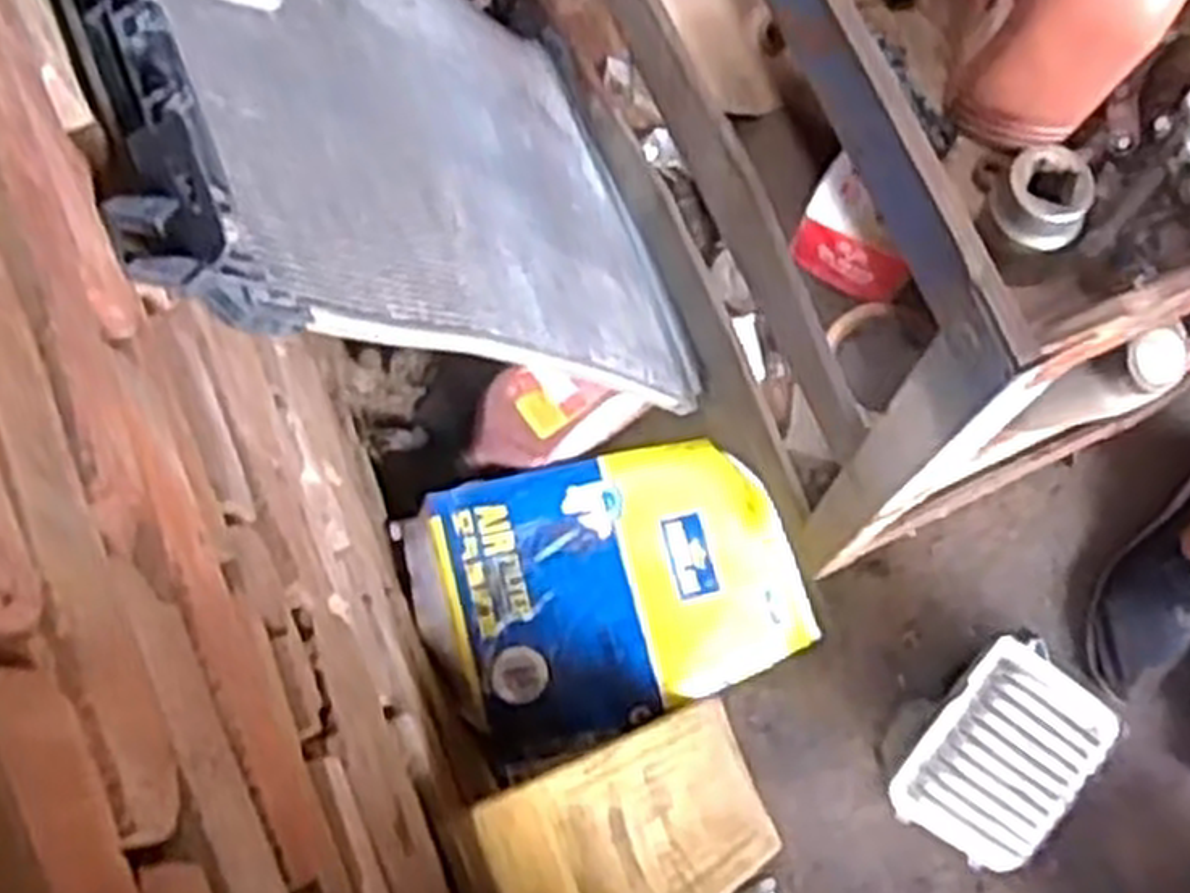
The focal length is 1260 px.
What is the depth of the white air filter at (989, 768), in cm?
117.1
